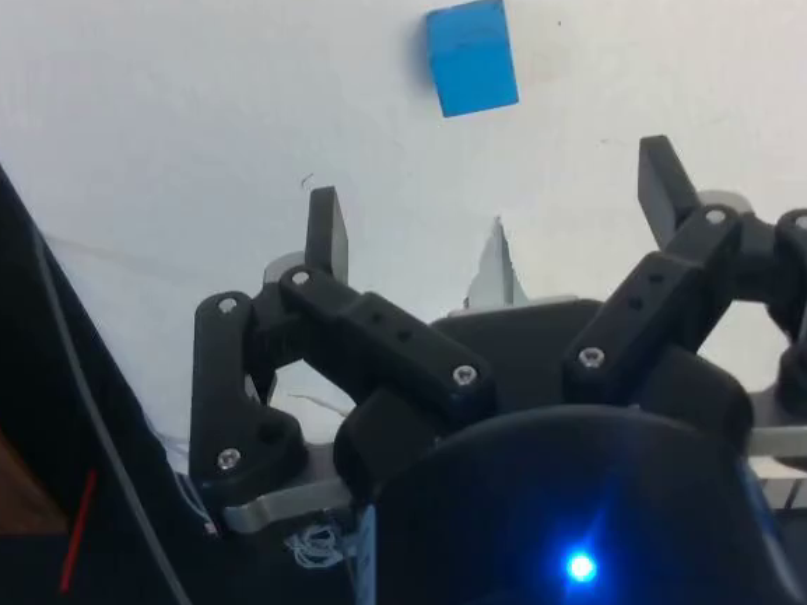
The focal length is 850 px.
- width of the blue cube?
a: 0.6 inches b: 1.1 inches c: 0.3 inches d: 1.9 inches
- d
- Report the depth value at the blue cube.
a: 14.3 inches b: 20.4 inches c: 10.0 inches
- b
